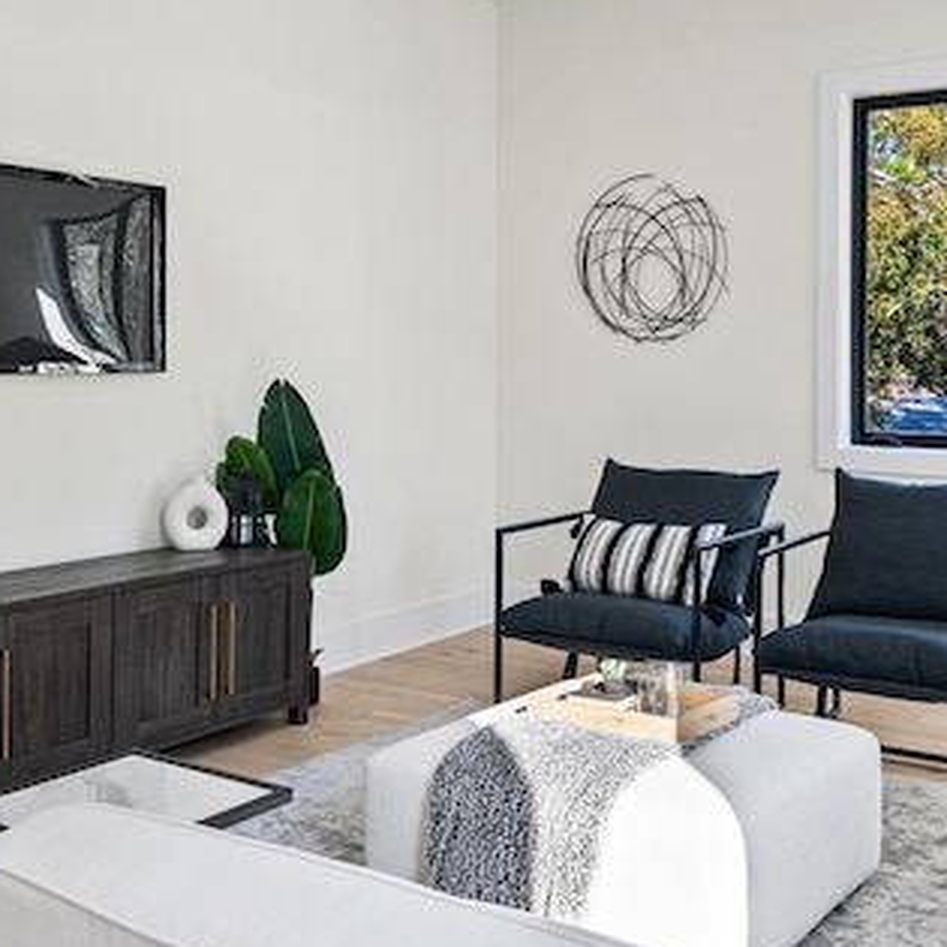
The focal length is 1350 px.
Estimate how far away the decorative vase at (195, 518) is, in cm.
455.5
